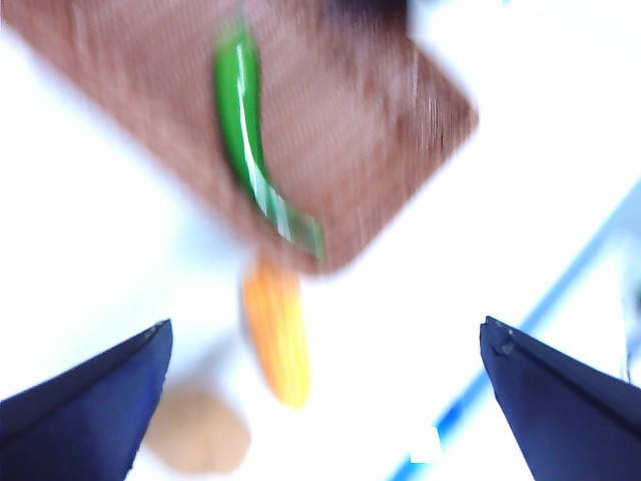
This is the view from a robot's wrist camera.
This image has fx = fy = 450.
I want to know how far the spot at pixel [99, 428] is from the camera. 8.7 centimeters
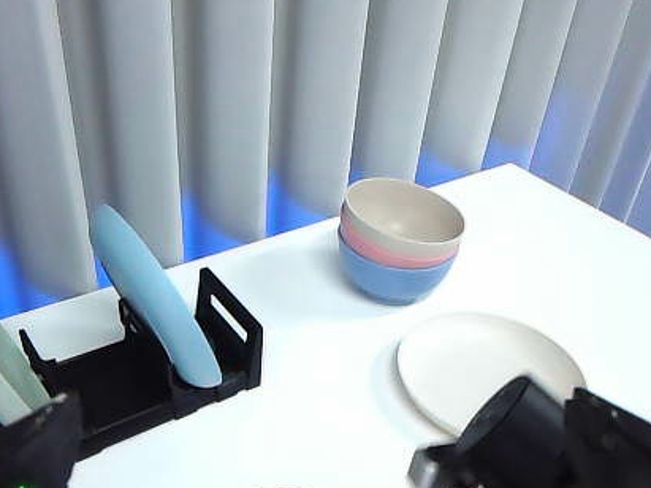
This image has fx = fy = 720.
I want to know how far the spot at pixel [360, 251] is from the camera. 84.6 centimeters
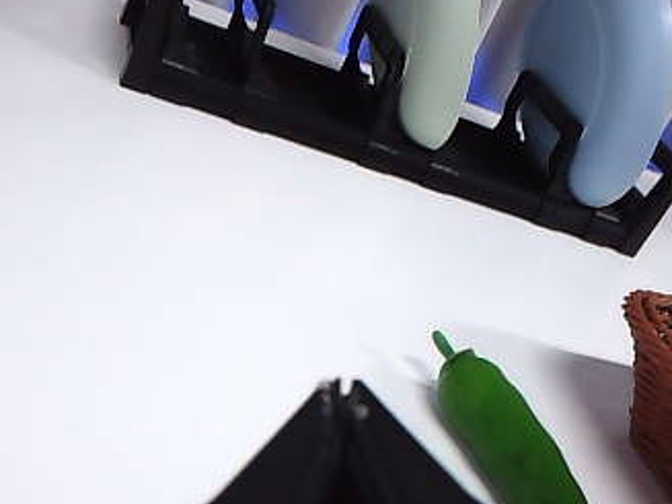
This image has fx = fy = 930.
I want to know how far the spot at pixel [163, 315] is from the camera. 38.9 centimeters
